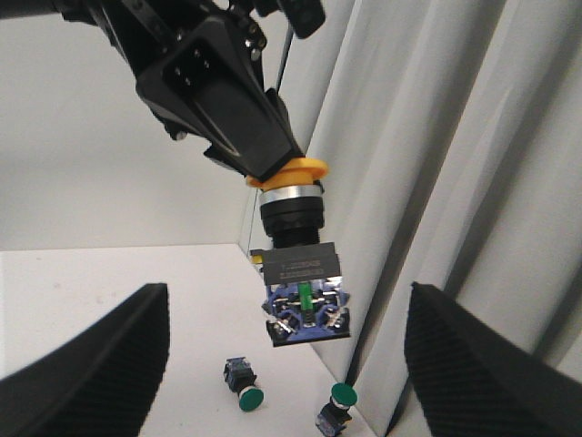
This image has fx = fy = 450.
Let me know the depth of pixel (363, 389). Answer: 71.8cm.
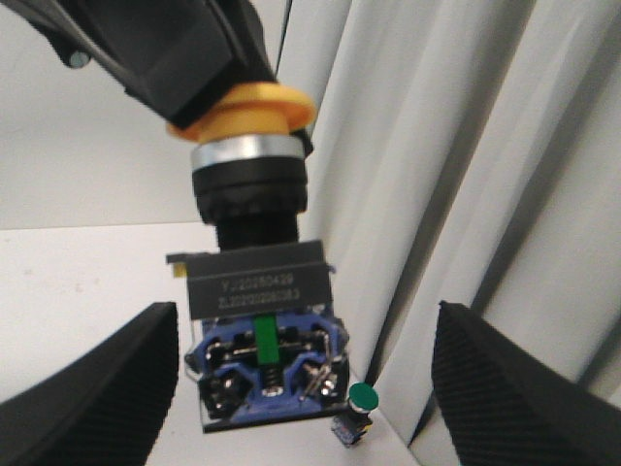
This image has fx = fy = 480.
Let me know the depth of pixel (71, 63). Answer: 15.4cm.
